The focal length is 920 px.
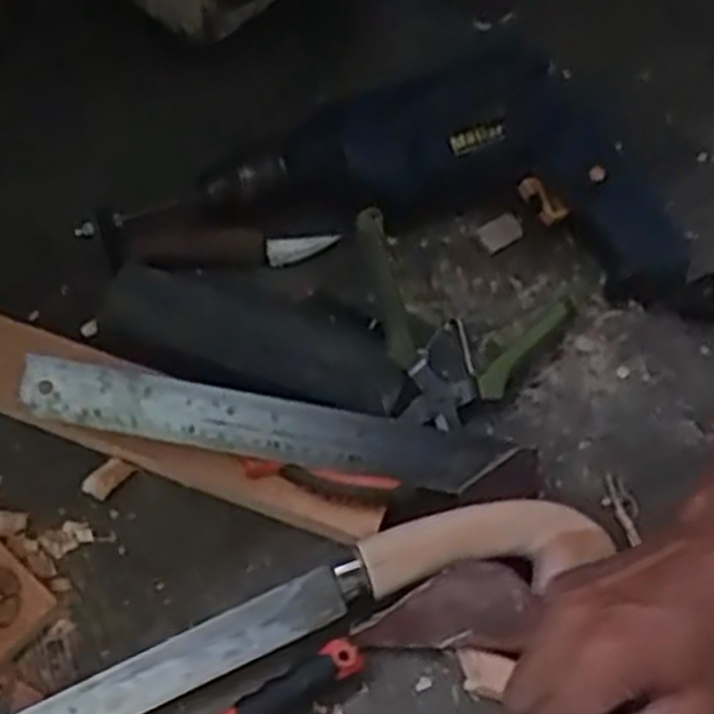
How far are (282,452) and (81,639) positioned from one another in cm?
16.3

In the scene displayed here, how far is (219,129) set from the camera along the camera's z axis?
75.5 centimetres

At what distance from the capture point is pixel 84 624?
0.51 metres

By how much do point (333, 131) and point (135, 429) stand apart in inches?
9.51

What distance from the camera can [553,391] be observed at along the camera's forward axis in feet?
2.10

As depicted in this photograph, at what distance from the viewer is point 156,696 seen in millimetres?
476

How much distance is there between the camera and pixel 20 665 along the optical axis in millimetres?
497

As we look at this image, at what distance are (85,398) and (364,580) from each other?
0.629ft

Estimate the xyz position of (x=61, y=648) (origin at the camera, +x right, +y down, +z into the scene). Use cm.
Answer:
(-17.4, 17.1, 50.4)

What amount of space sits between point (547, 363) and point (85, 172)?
361 mm

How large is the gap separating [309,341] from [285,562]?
0.488 feet

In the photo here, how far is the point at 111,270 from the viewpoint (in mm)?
618

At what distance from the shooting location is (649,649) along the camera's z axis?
40.4 centimetres

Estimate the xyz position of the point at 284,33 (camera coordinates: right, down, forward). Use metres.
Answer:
(-0.062, -0.237, 0.755)

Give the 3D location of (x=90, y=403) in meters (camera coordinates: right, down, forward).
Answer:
(-0.155, 0.027, 0.520)

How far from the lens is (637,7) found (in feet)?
2.75

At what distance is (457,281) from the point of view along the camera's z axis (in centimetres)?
67.2
